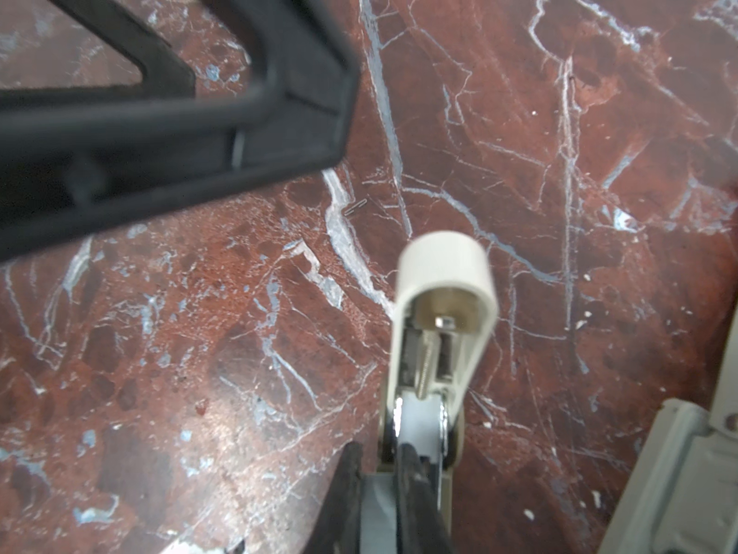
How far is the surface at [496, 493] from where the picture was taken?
114 millimetres.
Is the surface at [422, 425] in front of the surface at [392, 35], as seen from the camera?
Yes.
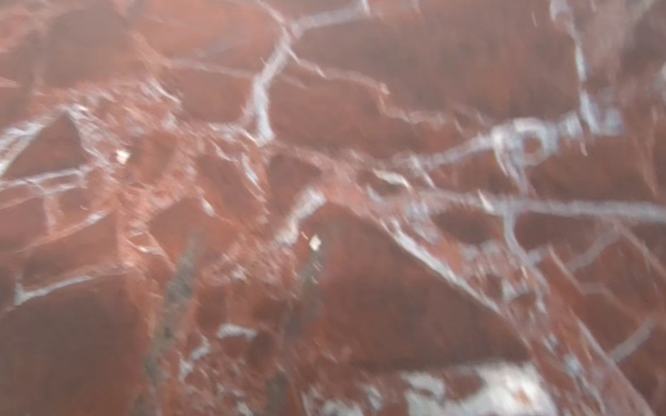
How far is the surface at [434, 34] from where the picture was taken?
254 millimetres.
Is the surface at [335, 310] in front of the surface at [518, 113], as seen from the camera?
Yes.
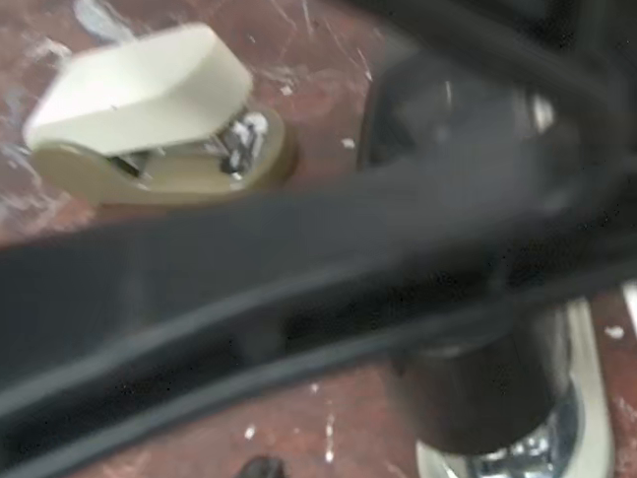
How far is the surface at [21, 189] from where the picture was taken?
223 millimetres.
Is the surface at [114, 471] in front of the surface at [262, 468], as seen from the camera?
No.
